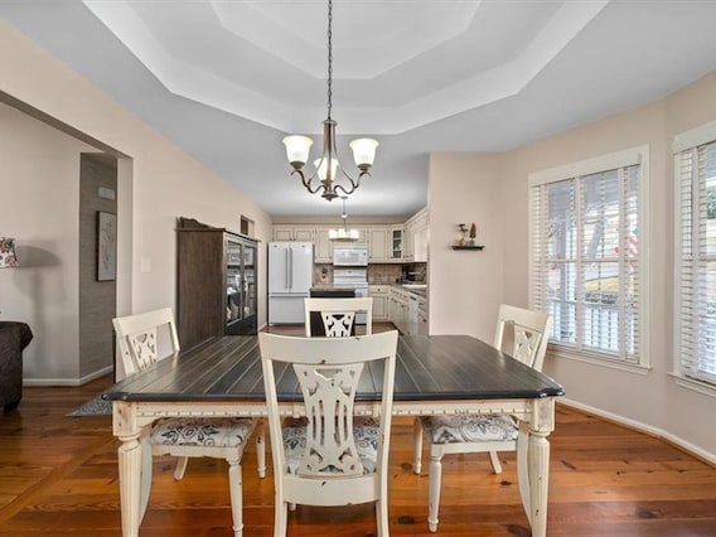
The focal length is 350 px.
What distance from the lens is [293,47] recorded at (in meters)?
2.23

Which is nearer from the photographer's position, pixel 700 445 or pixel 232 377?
pixel 232 377

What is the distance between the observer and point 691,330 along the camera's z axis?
238cm

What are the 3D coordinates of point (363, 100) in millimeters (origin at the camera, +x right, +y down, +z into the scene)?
(42, -1353, 2846)

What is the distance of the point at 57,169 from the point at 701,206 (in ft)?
17.3

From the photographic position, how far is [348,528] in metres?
1.61

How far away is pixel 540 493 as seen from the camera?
1.45 metres

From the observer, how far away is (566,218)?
3154 millimetres

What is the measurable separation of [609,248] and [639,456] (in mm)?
1478

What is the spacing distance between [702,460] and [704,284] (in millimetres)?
1083

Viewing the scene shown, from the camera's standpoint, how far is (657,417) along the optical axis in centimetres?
260

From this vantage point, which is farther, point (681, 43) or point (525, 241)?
point (525, 241)

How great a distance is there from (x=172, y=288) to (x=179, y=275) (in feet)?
0.48

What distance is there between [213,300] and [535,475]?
2.84 meters

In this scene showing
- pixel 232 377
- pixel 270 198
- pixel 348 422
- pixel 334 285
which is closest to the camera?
pixel 348 422

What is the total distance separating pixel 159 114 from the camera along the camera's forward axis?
2.63 metres

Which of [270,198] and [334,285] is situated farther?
[334,285]

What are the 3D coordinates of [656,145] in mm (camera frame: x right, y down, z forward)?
(2122, -877, 2612)

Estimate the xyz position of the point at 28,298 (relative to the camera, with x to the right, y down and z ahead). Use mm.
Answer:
(-3245, 291, 3350)

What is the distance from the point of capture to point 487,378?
1.51m

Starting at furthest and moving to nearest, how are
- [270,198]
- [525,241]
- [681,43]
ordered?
[270,198]
[525,241]
[681,43]

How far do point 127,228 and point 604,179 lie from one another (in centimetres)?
375

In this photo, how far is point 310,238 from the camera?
7.45 metres
